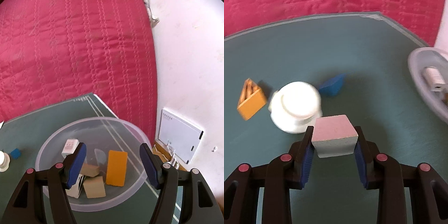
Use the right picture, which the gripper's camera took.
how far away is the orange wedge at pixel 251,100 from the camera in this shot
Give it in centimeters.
16.9
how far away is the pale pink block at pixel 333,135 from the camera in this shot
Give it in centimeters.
9.8
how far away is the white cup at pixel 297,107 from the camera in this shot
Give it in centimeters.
15.9
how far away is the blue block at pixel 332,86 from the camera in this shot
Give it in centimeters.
20.0
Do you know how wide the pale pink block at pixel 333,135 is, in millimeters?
32
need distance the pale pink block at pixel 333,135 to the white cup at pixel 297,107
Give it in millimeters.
75
